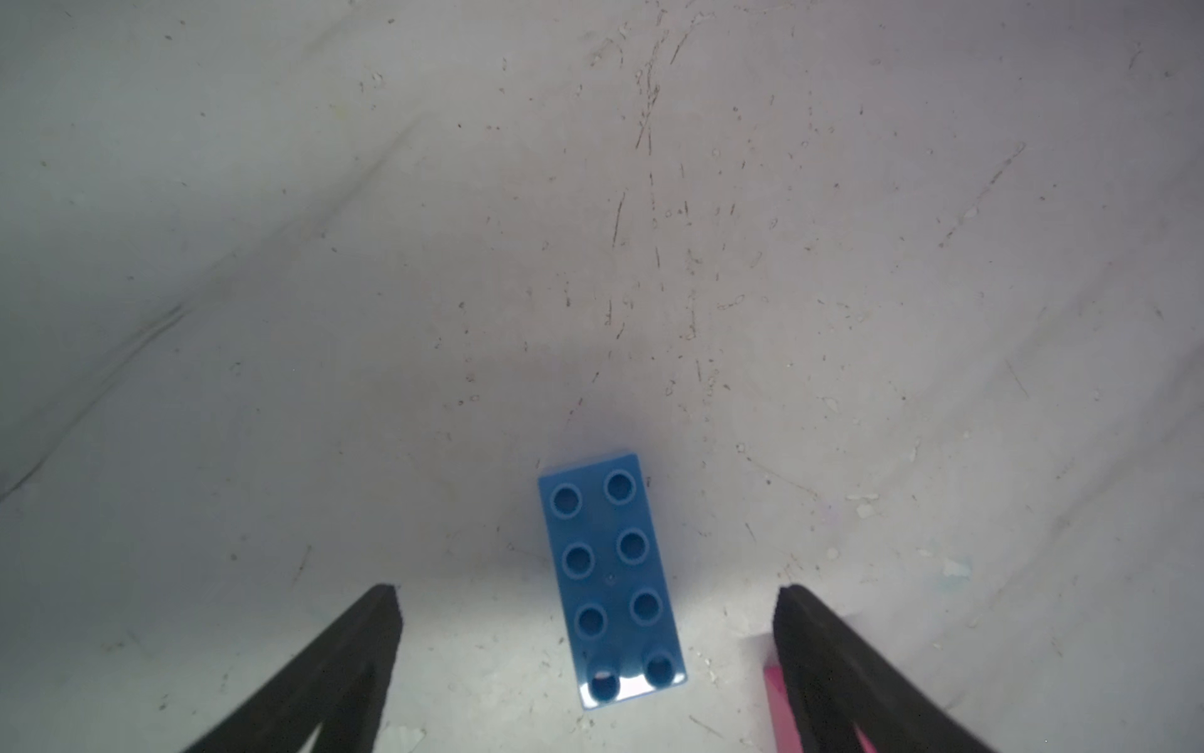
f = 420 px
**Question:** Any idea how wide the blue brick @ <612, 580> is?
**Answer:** Best guess: 3.1 cm.

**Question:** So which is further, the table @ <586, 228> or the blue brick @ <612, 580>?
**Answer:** That would be the table.

